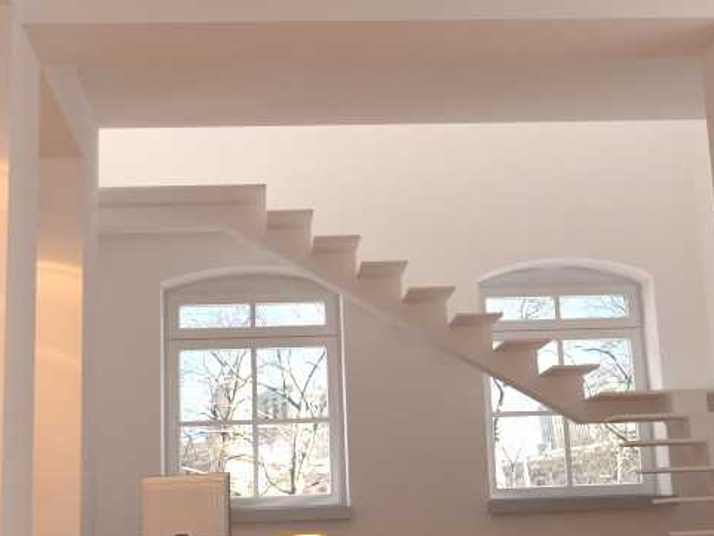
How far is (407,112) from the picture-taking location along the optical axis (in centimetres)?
829

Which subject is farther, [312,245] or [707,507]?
[707,507]

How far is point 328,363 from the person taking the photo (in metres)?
9.74

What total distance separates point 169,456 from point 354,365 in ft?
4.88

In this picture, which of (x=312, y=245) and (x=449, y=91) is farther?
(x=312, y=245)

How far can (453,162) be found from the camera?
385 inches

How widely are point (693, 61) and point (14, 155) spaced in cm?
406

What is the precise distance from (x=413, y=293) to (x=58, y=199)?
7.73ft

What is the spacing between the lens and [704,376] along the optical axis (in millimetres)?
9574

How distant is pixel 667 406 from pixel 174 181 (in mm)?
3819

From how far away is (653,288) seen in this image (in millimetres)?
9687

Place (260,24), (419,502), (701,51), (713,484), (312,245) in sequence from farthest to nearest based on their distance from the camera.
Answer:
(419,502)
(312,245)
(713,484)
(701,51)
(260,24)

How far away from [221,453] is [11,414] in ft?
20.1

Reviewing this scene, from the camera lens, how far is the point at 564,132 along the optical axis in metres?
9.88

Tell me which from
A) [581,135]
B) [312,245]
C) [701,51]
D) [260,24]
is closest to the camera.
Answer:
[260,24]

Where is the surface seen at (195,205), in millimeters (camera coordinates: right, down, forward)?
(-1093, -422, 8876)

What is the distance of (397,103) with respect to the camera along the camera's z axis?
8.10 m

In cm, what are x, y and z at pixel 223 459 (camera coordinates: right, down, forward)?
(-114, 164, 1129)

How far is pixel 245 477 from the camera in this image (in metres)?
11.3

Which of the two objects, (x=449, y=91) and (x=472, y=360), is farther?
(x=472, y=360)

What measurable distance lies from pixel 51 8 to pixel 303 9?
1091 millimetres

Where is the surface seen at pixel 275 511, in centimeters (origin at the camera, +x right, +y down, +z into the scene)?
(-56, 167, 909)

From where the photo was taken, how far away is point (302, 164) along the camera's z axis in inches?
381
